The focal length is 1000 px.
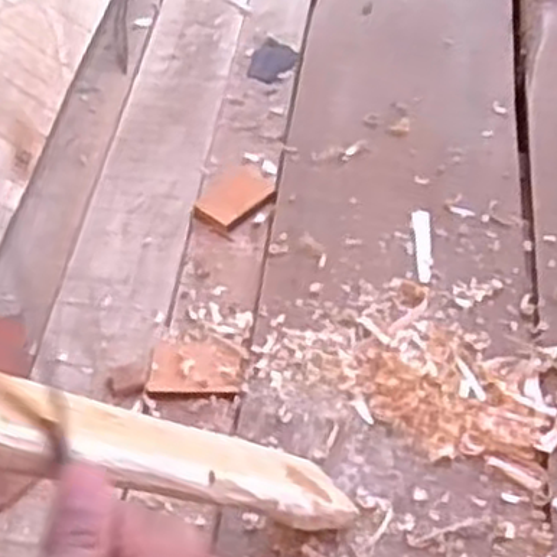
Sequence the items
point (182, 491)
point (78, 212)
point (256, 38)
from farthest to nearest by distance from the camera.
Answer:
point (256, 38) > point (78, 212) > point (182, 491)

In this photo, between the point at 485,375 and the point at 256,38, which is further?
the point at 256,38

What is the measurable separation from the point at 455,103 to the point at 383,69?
0.253ft

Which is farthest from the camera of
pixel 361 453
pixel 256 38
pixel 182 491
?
pixel 256 38

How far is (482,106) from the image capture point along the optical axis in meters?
0.867

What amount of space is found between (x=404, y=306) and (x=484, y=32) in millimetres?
342

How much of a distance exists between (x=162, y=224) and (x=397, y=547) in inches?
12.73

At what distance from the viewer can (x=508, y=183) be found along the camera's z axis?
807 millimetres

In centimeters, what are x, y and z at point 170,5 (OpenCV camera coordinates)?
(-10.8, -27.4, 99.3)

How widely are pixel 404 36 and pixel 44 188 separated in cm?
36.6

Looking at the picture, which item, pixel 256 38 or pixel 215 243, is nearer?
pixel 215 243

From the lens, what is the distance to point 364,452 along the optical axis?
2.128ft

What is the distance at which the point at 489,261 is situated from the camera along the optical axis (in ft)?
2.483

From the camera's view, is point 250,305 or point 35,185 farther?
point 35,185

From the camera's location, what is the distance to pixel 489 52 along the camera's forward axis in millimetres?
916

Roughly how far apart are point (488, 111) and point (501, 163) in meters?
0.066

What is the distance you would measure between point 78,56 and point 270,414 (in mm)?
413

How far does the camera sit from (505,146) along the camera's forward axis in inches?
32.80

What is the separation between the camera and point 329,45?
0.938 meters

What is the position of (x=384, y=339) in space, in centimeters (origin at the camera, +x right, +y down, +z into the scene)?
(7.4, 4.3, 70.0)

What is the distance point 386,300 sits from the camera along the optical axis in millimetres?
727

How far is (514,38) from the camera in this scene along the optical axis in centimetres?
93.0

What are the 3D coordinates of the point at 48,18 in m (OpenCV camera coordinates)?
(-0.209, -0.237, 0.900)
